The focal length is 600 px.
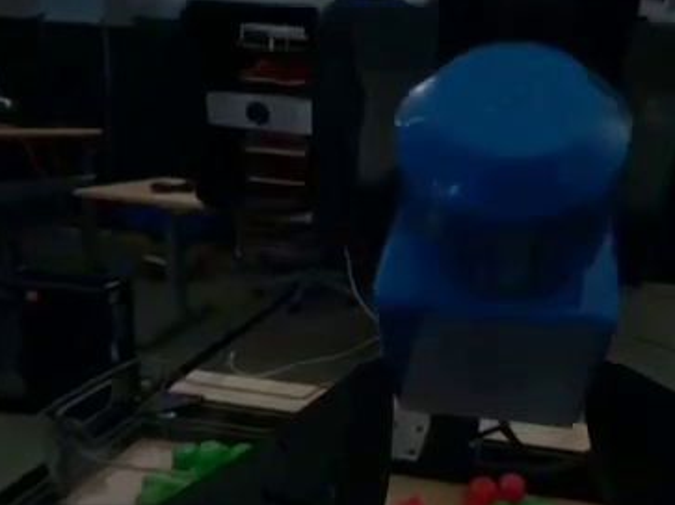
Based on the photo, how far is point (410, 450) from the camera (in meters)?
0.665

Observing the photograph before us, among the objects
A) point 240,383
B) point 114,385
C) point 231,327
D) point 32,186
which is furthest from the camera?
point 32,186

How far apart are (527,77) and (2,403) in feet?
9.102

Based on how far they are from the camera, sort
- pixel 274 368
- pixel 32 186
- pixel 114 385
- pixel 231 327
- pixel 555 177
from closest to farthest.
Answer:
pixel 555 177 → pixel 114 385 → pixel 274 368 → pixel 231 327 → pixel 32 186

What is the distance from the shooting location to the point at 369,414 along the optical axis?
0.272 ft

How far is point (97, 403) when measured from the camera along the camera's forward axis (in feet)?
2.225

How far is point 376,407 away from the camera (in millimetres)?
88

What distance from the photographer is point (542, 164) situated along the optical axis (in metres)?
0.062

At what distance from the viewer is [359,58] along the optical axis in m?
0.133

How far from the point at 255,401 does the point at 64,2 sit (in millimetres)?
4396

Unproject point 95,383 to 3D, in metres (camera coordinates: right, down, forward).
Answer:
(-0.249, 0.138, 0.673)

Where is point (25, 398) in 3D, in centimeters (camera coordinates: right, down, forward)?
(-113.9, 54.6, 241.9)

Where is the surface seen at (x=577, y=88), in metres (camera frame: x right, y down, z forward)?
(0.028, -0.019, 0.067)

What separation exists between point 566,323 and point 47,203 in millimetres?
3825

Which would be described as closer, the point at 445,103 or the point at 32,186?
the point at 445,103

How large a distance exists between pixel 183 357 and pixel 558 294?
115.35 inches

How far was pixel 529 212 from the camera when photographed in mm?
63

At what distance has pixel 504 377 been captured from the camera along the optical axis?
0.083m

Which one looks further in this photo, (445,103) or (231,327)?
(231,327)

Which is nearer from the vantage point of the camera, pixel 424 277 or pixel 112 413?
pixel 424 277

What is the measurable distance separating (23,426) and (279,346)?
3.605 feet

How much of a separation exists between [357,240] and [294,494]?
0.124 feet

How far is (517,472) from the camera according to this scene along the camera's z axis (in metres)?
0.621
